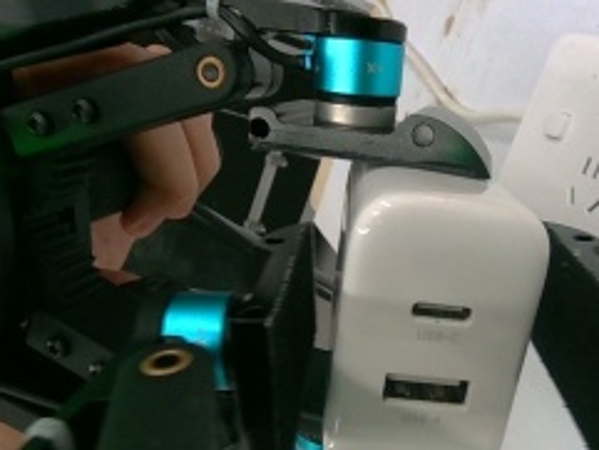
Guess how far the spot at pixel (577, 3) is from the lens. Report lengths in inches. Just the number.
11.1
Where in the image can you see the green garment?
No green garment in view
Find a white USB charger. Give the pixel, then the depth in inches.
(426, 334), 3.0 inches
